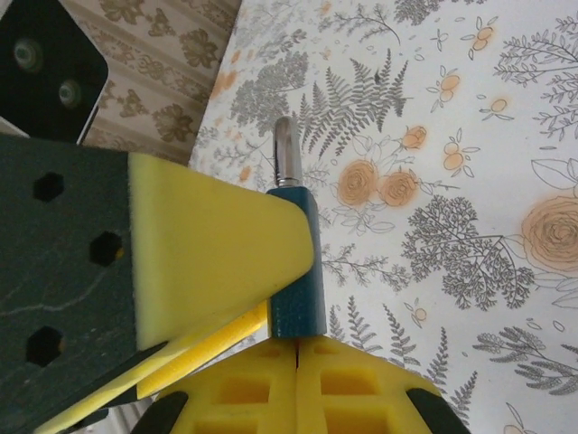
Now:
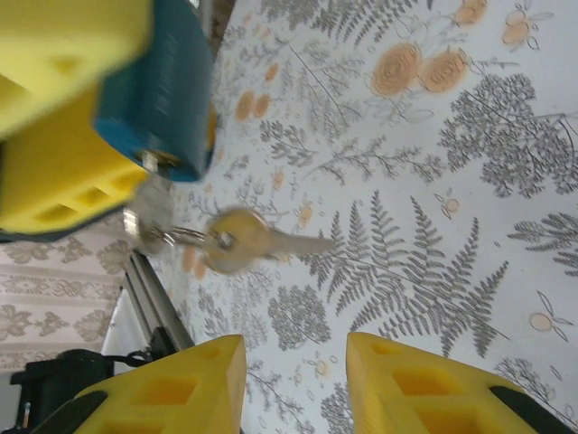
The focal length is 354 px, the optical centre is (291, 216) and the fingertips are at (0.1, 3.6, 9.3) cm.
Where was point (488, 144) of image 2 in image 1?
[444, 258]
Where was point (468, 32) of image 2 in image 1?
[414, 155]
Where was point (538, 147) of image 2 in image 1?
[486, 264]
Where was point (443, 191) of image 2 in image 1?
[411, 300]
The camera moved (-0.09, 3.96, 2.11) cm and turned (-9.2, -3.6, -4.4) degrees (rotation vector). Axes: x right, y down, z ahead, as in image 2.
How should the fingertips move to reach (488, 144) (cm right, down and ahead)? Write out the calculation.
In image 1: (444, 258)
Lens distortion: small
Without the rotation = (444, 258) rotated by (9.2, 3.6, 4.4) degrees = (468, 214)
Disparity in y = 214 - 144 = 70 px
Pixels from centre = 214 - 216 = -2 px
Depth = (focal length × move down - pixels from centre × move ahead) / disparity = (354 × 3.96 - (-2) × 2.11) / 70 = (1401.84 - (-4.22)) / 70 = 1406.06 / 70 = 20.1 cm
Right of the camera = (x - centre x) × depth / focal length = (488 - 291) × 20.1 / 354 = 11.2 cm
Down from the camera = (y - centre y) × depth / focal length = (144 - 216) × 20.1 / 354 = -4.1 cm
From the fingertips = (right, down, depth) - fingertips = (11.2, -4.1, 20.1) - (0.1, 3.6, 9.3) = (11.1, -7.7, 10.8) cm
Would closing now pinch that exact spot? no
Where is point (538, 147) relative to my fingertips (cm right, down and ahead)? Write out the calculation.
In image 1: (486, 264)
Lens distortion: small
Without the rotation = (486, 264) rotated by (9.2, 3.6, 4.4) degrees = (511, 224)
Disparity in y = 224 - 147 = 77 px
Pixels from centre = 224 - 216 = 8 px
Depth = (focal length × move down - pixels from centre × move ahead) / disparity = (354 × 3.96 - 8 × 2.11) / 77 = (1401.84 - 16.88) / 77 = 1384.96 / 77 = 18.0 cm
Right of the camera ≈ 12.8 cm
Down from the camera ≈ -3.5 cm
From the fingertips = (right, down, depth) - fingertips = (12.8, -3.5, 18.0) - (0.1, 3.6, 9.3) = (12.7, -7.1, 8.7) cm
Would closing now pinch that exact spot? no
